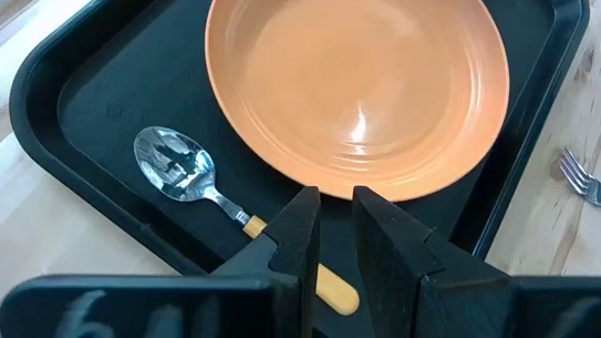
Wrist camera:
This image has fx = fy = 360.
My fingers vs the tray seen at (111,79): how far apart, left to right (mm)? My estimate is 165 millimeters left.
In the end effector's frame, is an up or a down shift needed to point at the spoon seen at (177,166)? It's down in the gripper's frame.
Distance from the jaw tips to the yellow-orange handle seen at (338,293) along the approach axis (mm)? Something like 103 millimeters.
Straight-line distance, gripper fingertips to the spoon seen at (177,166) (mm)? About 175 millimeters.
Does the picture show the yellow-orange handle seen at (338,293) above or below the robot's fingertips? In the picture, the yellow-orange handle seen at (338,293) is below the robot's fingertips.
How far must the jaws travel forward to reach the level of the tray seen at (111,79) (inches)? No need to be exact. Looks like 7 inches.
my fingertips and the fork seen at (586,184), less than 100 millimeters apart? no
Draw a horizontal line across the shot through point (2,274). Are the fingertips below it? No.
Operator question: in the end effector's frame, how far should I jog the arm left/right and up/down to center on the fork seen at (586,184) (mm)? You'd move 242 millimeters right and 90 millimeters down.
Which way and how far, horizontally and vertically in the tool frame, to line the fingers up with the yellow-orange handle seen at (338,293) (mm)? Shift 11 millimeters right and 130 millimeters down.
